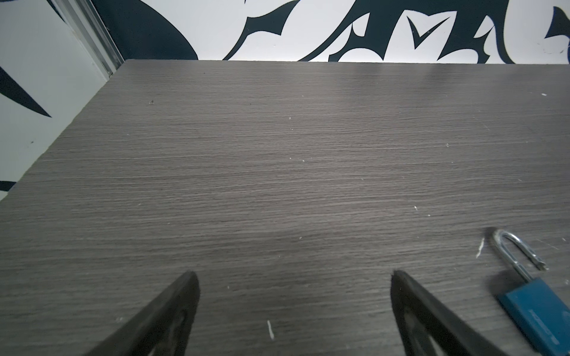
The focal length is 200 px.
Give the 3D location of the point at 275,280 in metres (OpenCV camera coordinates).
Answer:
(-0.013, 0.079, 0.152)

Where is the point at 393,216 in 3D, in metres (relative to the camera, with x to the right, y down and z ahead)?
(0.096, 0.041, 0.190)

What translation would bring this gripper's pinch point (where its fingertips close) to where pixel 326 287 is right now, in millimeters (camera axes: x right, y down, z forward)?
(26, 32, 57)

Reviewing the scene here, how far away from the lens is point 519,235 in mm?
183

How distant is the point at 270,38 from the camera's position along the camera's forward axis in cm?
38.6

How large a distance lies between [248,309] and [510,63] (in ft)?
2.290

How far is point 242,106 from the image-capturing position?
0.289 m

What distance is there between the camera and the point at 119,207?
0.603 ft

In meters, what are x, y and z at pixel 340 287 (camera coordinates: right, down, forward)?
(0.036, 0.084, 0.151)

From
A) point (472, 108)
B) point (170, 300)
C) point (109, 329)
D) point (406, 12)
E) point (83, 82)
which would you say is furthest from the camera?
point (406, 12)

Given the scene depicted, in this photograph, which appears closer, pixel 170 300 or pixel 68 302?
pixel 170 300

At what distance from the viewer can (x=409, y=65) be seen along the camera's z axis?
39.2 centimetres

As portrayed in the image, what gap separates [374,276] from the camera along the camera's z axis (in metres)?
0.157

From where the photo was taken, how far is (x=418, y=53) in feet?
1.399

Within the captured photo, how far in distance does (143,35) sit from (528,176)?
609 millimetres

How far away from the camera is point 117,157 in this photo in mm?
220

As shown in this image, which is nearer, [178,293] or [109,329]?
[178,293]

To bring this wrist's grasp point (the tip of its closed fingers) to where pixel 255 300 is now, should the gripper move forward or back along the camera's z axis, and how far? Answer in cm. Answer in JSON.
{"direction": "forward", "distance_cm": 5.0}

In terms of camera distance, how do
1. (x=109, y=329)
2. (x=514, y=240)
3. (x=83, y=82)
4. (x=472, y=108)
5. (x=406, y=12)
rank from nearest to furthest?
(x=109, y=329) < (x=514, y=240) < (x=472, y=108) < (x=83, y=82) < (x=406, y=12)

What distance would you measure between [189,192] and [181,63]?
0.274 metres

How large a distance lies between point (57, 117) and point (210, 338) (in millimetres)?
370

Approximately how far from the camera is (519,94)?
34.1cm

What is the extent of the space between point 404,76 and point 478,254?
11.78 inches

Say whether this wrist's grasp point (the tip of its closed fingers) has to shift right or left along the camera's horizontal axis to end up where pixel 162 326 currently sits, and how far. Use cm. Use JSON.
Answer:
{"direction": "left", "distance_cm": 4.6}

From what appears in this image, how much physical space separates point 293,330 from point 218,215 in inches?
4.09

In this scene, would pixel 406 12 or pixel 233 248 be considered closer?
pixel 233 248

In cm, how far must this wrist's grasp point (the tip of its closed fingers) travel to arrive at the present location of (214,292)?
8.3
